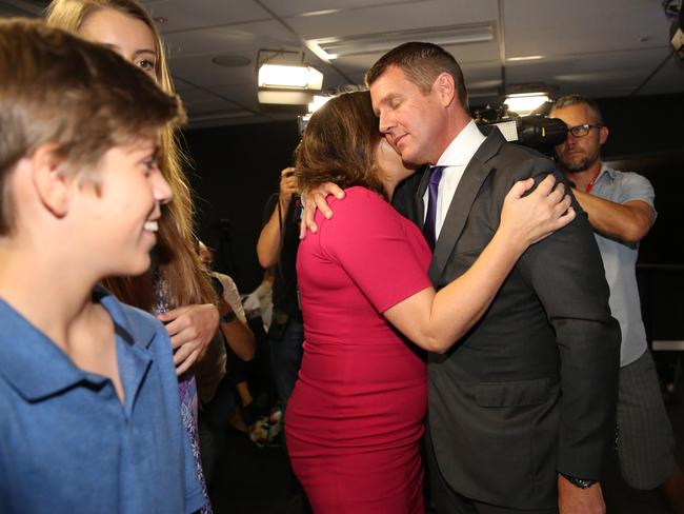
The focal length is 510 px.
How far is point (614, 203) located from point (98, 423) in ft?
7.09

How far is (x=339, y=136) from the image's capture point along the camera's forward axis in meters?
1.42

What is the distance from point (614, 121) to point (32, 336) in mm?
6936

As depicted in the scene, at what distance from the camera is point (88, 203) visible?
57cm

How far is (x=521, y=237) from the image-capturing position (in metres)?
1.08

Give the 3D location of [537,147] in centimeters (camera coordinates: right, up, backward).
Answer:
(65, 36, -170)

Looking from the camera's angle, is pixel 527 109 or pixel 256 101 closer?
pixel 527 109

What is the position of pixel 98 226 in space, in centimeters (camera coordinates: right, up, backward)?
(-28, 3, -58)

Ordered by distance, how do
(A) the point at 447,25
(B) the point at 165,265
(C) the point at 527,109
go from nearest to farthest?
(B) the point at 165,265, (A) the point at 447,25, (C) the point at 527,109

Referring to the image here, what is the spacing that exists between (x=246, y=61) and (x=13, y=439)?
159 inches

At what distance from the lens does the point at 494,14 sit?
327cm

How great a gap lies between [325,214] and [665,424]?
1815 mm

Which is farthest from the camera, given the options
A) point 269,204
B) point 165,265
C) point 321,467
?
point 269,204

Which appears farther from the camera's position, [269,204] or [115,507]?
[269,204]

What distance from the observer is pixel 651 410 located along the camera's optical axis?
2100mm

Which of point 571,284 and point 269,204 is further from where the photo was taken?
point 269,204

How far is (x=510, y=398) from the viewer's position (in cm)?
120

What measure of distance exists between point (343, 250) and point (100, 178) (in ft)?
2.29

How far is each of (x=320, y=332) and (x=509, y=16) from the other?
2.85m

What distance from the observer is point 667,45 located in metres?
4.04

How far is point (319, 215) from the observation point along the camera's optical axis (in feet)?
4.27

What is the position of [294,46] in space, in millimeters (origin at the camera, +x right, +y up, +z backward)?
(-358, 1569, -3801)

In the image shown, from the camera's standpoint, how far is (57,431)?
586 millimetres
